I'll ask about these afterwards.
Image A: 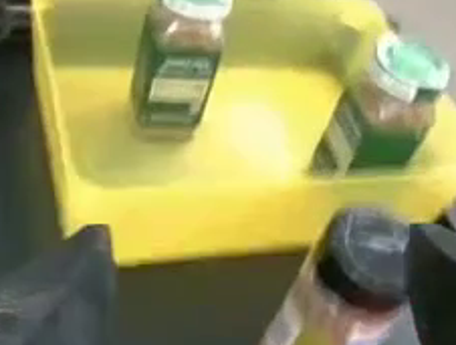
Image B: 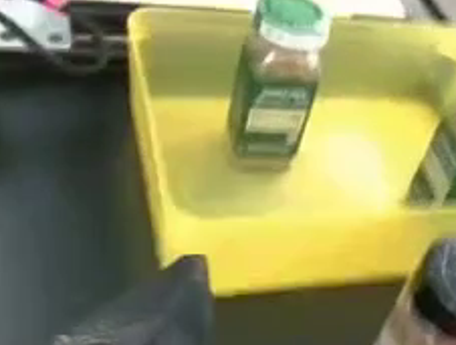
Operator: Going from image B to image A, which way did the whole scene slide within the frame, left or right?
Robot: left
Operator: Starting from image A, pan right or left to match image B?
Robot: left
